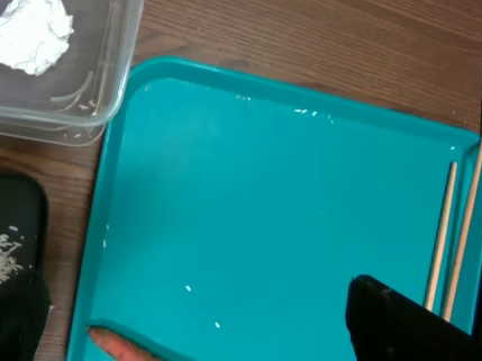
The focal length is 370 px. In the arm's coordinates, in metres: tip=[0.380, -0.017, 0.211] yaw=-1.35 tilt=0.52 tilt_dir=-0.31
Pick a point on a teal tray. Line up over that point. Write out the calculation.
Teal tray: at (271, 186)
Spot straight below the gripper: (125, 196)
Error right in the image ≈ 0.132 m
Error up in the image ≈ 0.007 m
Image right, in the arm's axes = (cos(yaw), sin(yaw)) = (cos(-1.35), sin(-1.35)) = (0.219, -0.976)
Image up, in the arm's axes = (-sin(yaw), cos(yaw)) = (0.976, 0.219)
Move = error right · image right + error up · image up = 0.132 · (0.219, -0.976) + 0.007 · (0.976, 0.219) = (0.036, -0.127) m
Goal = tip + move = (0.380, -0.017) + (0.036, -0.127) = (0.416, -0.144) m
Distance to move = √(0.036² + (-0.127)²) = 0.132 m
Lined up already (within 0.02 m)? 0.132 ≥ 0.02, so no
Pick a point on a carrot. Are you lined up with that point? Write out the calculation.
Carrot: at (111, 343)
Spot straight below the gripper: (125, 196)
Error right in the image ≈ -0.011 m
Error up in the image ≈ -0.116 m
Image right, in the arm's axes = (cos(yaw), sin(yaw)) = (cos(-1.35), sin(-1.35)) = (0.219, -0.976)
Image up, in the arm's axes = (-sin(yaw), cos(yaw)) = (0.976, 0.219)
Move = error right · image right + error up · image up = -0.011 · (0.219, -0.976) + (-0.116) · (0.976, 0.219) = (-0.116, -0.015) m
Goal = tip + move = (0.380, -0.017) + (-0.116, -0.015) = (0.264, -0.032) m
Distance to move = √((-0.116)² + (-0.015)²) = 0.117 m
Lined up (within 0.02 m)? 0.117 ≥ 0.02, so no
